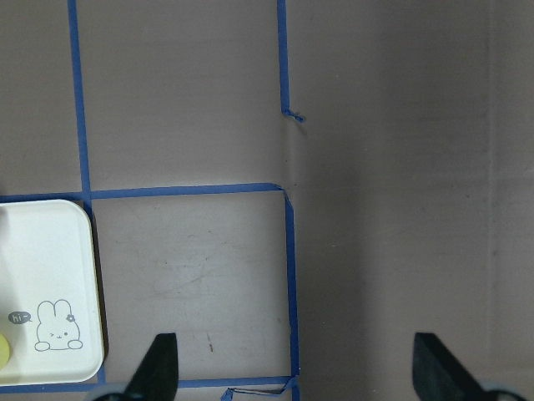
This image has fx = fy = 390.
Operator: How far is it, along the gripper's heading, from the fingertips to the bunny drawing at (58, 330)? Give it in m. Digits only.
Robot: 0.30
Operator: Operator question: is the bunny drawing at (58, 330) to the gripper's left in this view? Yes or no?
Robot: yes
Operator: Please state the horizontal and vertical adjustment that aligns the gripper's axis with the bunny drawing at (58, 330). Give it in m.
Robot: left 0.27, down 0.13
